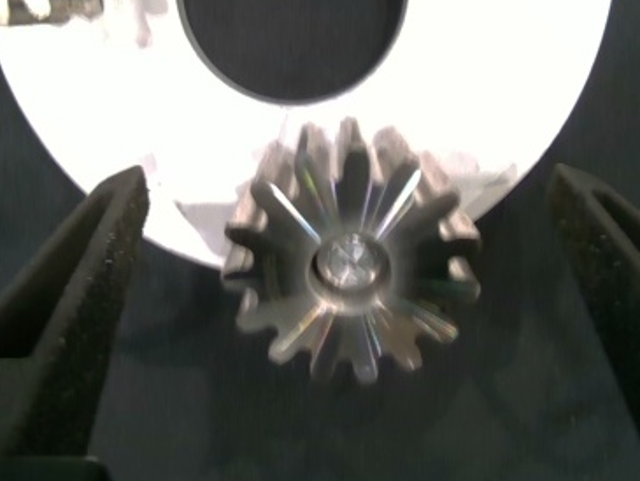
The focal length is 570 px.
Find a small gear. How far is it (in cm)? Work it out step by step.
Pixel: (348, 264)
Edge pixels: (242, 197), (453, 308)
Span in pixels = √((453 - 242)² + (308 - 197)²) = 238 px
Real span ≈ 4.8 cm
Distance from the camera = focal length × real span / span in pixels = 570 × 4.8 / 238 = 11.5 cm
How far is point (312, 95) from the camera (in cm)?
13.6
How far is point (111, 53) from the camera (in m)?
0.128
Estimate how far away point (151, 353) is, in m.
0.165
